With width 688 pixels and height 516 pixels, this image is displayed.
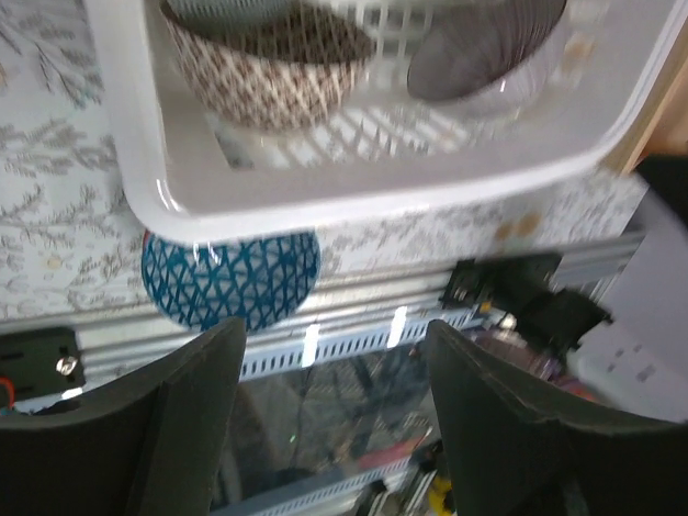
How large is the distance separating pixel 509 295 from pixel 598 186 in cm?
20.0

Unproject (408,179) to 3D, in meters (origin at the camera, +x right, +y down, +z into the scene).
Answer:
(0.038, -0.046, 0.249)

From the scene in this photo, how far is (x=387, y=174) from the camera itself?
9.89 inches

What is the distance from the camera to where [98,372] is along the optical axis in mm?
396

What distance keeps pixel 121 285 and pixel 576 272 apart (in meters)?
0.656

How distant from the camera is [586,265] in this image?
0.688 m

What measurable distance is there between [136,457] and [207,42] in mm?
182

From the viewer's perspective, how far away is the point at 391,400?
2.174 ft

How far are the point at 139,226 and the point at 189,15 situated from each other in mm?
188

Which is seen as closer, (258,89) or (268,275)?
(258,89)

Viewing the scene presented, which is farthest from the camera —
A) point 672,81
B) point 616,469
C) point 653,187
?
point 672,81

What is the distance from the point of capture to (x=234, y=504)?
64.0 centimetres

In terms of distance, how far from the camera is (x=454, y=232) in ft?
1.652

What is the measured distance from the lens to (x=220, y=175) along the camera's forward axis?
22.1 centimetres

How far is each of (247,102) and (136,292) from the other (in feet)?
0.756

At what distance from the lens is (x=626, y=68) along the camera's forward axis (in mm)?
274

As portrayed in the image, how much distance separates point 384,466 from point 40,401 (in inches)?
32.47

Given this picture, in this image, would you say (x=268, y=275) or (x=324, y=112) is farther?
(x=268, y=275)

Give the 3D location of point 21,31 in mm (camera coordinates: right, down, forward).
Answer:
(-184, -129, 242)

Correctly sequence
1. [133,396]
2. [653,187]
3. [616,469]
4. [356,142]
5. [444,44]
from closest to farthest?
[616,469]
[133,396]
[653,187]
[444,44]
[356,142]

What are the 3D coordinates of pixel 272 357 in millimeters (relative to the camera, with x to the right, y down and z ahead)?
(-82, 114, 488)

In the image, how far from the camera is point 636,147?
1.560 feet

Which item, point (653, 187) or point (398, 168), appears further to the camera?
point (398, 168)
